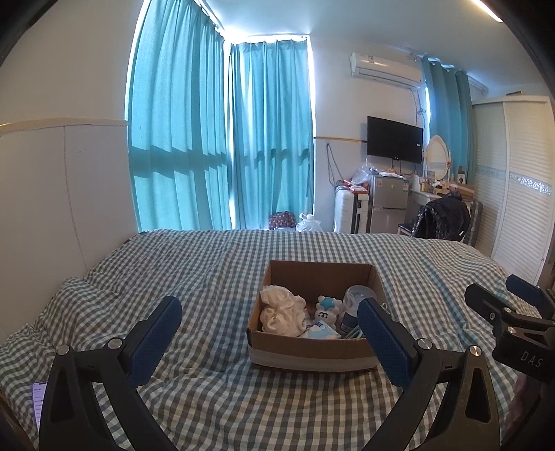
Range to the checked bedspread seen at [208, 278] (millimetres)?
519 mm.
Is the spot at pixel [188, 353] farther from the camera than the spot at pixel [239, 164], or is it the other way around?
The spot at pixel [239, 164].
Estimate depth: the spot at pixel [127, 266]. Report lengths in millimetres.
561 mm.
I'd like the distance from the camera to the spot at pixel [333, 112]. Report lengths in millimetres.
1926 mm.
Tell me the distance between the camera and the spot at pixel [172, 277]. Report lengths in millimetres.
539 mm.
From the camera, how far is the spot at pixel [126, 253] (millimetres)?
619 mm.
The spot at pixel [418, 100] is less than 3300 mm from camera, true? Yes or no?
Yes.
